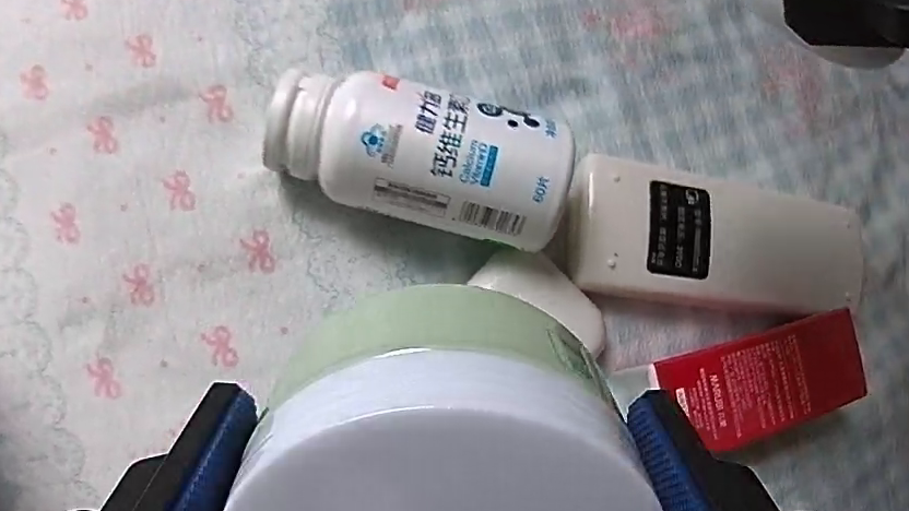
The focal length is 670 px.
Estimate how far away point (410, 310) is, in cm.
11.2
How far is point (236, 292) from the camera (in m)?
0.245
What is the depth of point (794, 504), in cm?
26.7
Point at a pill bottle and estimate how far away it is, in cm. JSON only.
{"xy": [471, 166], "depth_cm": 22.5}
